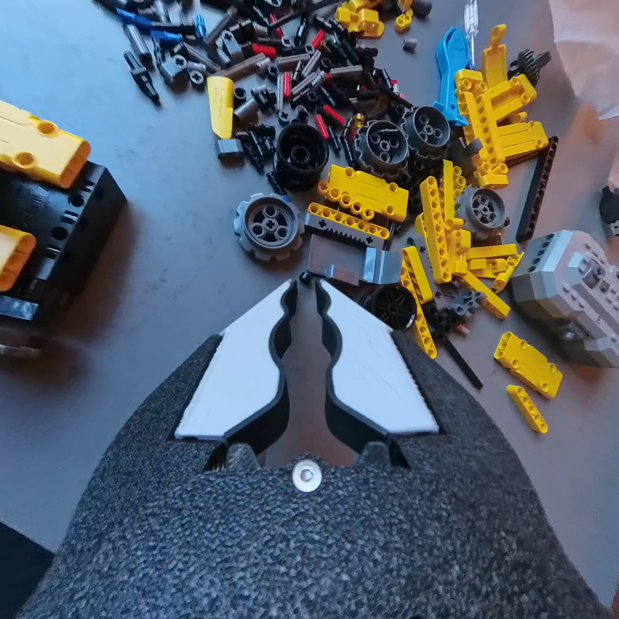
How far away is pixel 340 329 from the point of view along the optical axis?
0.323 ft

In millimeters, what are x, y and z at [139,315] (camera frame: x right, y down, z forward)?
(-88, 3, 135)

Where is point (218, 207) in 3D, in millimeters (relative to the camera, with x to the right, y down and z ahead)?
(-53, -59, 151)

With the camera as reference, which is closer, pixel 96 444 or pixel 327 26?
pixel 96 444

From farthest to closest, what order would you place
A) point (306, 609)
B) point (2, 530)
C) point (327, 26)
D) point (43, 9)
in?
point (327, 26) → point (43, 9) → point (2, 530) → point (306, 609)

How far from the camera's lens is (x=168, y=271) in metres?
0.140

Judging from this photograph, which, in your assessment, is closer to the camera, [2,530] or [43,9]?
[2,530]

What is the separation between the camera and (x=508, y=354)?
0.610 ft

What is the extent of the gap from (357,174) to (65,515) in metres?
0.235

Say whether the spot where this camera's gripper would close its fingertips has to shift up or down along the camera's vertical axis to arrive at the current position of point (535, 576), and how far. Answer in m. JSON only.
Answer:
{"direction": "down", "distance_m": 0.055}

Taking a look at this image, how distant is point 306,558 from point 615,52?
0.381 meters

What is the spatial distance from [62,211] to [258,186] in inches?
3.71

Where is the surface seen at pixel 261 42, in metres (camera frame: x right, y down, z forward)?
(-0.030, -0.168, 0.163)

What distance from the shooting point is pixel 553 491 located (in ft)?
0.635

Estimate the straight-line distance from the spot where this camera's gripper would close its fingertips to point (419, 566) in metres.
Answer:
0.126

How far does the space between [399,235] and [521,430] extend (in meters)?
0.169

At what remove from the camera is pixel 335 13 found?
183 millimetres

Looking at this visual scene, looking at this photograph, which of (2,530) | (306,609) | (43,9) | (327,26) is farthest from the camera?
(327,26)

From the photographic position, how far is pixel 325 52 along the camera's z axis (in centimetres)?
17.5

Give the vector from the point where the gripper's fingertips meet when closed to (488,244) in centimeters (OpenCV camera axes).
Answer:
(13.6, -3.5, 4.3)

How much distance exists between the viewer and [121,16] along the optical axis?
0.466ft

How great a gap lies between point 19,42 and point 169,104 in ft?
0.236

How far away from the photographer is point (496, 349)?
0.630 ft

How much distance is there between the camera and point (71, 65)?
0.452ft

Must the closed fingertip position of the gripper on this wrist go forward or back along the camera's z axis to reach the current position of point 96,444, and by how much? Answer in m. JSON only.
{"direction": "back", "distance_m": 0.028}

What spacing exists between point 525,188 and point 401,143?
12.8 centimetres

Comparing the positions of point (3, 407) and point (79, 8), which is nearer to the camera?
point (3, 407)
